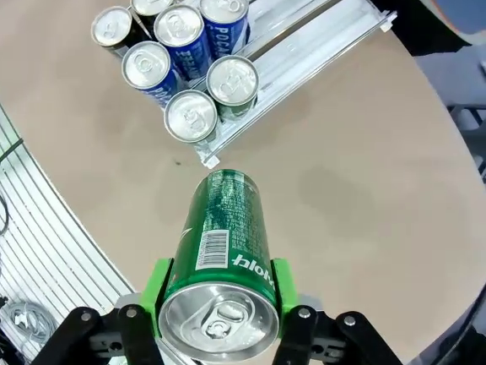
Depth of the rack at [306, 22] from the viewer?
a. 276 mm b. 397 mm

b.

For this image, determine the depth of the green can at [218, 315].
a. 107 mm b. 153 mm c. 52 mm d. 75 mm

a.

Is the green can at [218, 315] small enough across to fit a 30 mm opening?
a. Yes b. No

b.

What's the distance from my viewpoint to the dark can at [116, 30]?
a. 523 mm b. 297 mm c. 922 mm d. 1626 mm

b.

